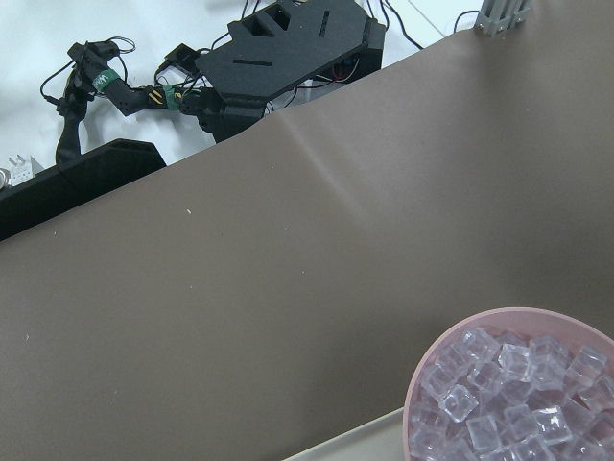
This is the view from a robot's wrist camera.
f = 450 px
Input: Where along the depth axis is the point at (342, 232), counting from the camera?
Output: 509 millimetres
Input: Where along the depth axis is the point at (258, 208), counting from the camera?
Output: 529 millimetres
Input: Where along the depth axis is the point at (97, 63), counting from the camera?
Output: 665 millimetres
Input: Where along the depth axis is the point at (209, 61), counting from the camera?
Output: 613 millimetres
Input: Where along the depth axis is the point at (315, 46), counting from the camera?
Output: 610 millimetres
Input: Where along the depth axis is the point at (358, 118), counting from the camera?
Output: 576 millimetres
